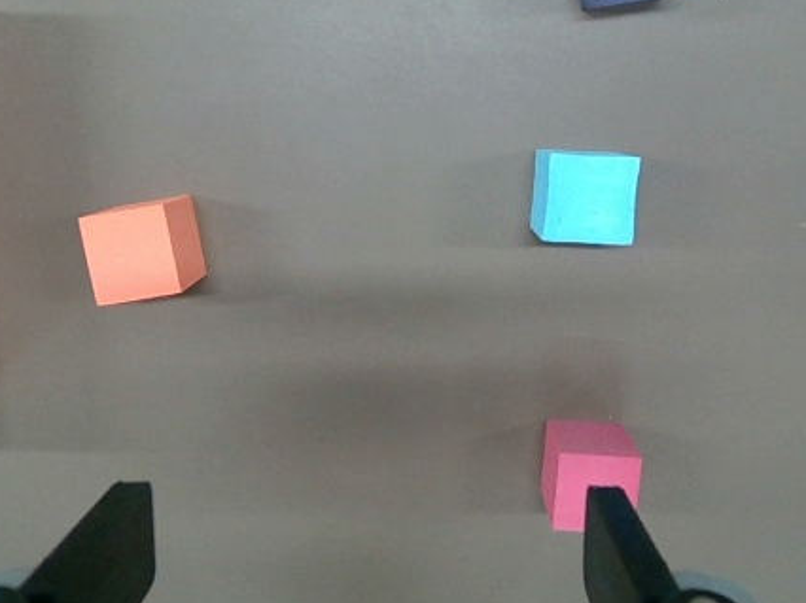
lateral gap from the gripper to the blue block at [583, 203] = 11.8 cm right
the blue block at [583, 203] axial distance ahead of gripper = 32.2 cm
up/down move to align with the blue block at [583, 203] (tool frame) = 4.9 cm up
